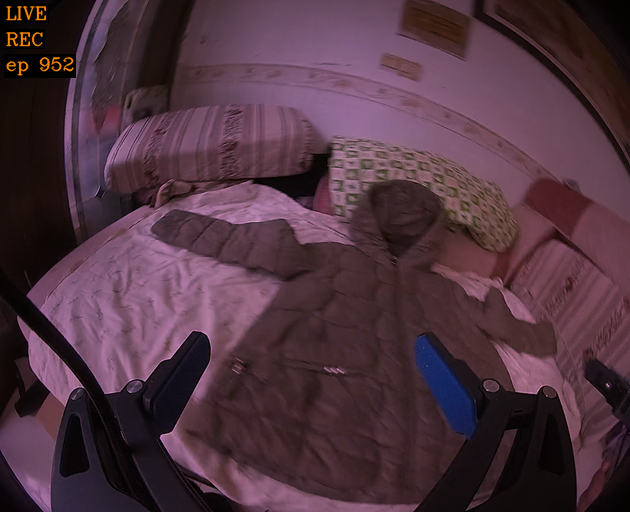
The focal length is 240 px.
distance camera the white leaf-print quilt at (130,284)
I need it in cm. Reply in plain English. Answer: That's 37.2 centimeters.
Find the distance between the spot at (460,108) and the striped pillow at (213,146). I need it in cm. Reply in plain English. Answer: Roughly 98.8 centimeters in a straight line.
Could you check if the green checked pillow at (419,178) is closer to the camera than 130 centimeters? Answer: Yes
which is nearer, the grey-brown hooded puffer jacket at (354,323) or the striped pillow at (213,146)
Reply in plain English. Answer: It looks like the grey-brown hooded puffer jacket is nearer.
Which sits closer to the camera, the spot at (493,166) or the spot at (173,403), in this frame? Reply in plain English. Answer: The spot at (173,403), it seems.
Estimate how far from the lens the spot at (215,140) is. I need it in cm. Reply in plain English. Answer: The camera is 66.6 centimeters from the spot at (215,140).
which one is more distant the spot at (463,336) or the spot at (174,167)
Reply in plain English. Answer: That would be the spot at (174,167).
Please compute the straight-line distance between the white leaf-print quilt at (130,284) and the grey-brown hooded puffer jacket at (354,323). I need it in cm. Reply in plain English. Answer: About 43.4 centimeters, straight-line.
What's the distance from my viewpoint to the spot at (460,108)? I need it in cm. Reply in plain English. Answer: Its depth is about 72.9 centimeters.
